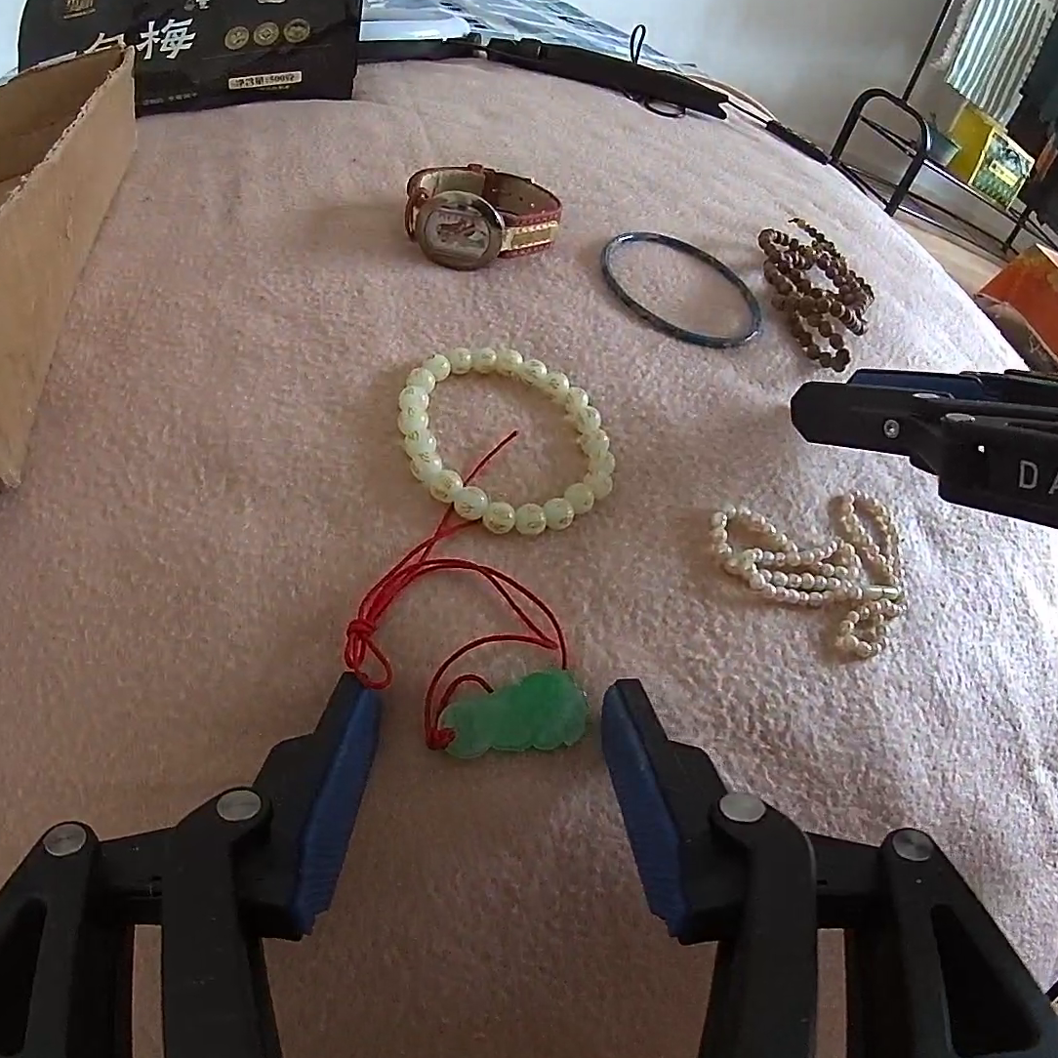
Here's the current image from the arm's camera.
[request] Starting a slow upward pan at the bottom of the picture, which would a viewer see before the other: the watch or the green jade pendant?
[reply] the green jade pendant
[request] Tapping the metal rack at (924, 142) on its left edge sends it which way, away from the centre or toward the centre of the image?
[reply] away from the centre
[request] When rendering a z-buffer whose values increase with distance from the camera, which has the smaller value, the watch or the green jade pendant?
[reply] the green jade pendant
